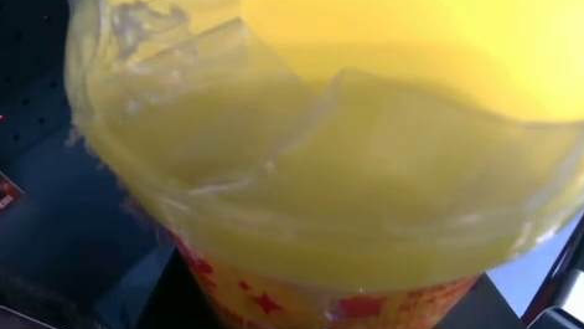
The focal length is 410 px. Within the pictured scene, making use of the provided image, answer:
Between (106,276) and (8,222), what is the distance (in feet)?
0.29

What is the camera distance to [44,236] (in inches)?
11.87

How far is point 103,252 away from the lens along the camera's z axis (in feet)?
0.99

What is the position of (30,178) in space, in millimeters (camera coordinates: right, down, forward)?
(-213, 11, 320)

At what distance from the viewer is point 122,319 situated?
0.845 ft

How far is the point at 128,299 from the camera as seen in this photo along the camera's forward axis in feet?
0.86

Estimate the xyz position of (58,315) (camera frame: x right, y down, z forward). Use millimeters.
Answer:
(-105, 68, 174)

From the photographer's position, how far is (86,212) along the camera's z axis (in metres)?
0.32

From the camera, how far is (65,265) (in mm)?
292

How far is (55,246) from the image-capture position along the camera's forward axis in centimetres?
29.9

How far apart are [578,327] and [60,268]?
0.47 meters

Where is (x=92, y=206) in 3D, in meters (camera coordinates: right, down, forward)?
(-0.161, 0.034, 0.319)

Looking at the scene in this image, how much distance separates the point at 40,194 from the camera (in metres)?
0.32

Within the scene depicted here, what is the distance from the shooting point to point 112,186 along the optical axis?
330 mm
